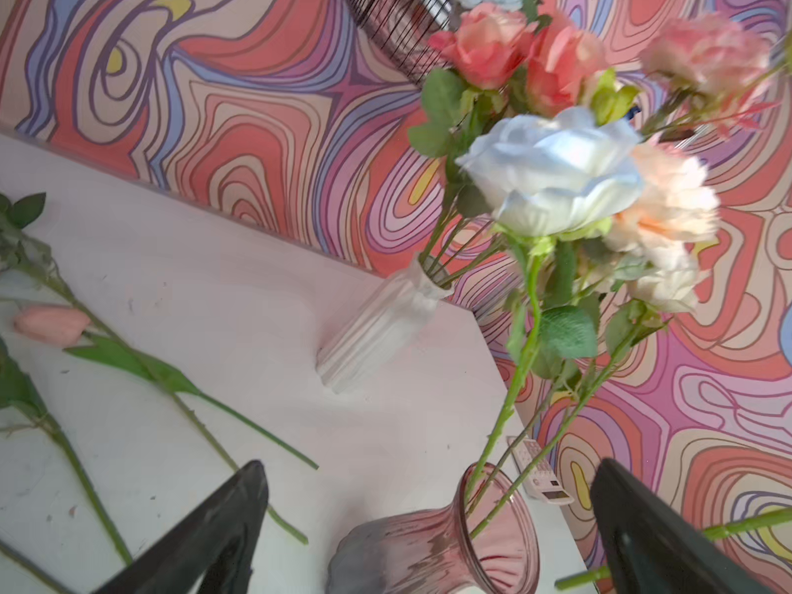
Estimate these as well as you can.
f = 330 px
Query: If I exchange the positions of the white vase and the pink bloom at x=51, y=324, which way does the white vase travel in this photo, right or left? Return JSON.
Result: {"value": "left"}
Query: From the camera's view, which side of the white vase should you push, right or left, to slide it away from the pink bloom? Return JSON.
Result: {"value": "left"}
